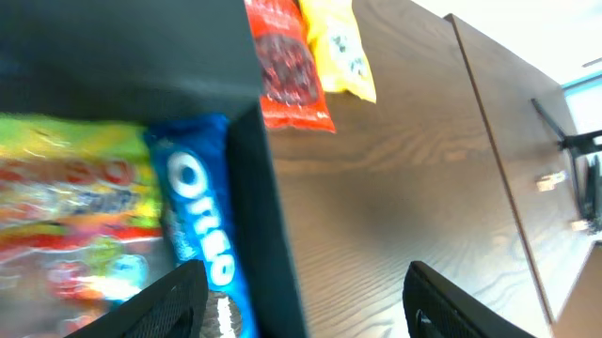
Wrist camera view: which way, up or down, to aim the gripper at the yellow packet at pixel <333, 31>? Judging by the wrist camera, the tool tip reaches alignment with the yellow packet at pixel <333, 31> by moving up.
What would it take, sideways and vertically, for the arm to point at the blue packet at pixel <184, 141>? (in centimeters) To aim the arm at the blue packet at pixel <184, 141>, jog it 7.7 centimeters to the left and 0.1 centimeters up.
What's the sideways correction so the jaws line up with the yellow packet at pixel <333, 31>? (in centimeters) The lateral move that lines the hand up with the yellow packet at pixel <333, 31> is 3.6 centimeters to the right.
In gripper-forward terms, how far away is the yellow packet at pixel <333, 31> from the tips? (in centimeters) Depth-wise, along the approach, the yellow packet at pixel <333, 31> lies in front of the fingers by 33.7 centimeters.
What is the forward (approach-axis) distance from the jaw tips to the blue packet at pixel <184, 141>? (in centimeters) Only counting the approach direction, the blue packet at pixel <184, 141> is forward of the fingertip plane by 11.7 centimeters.
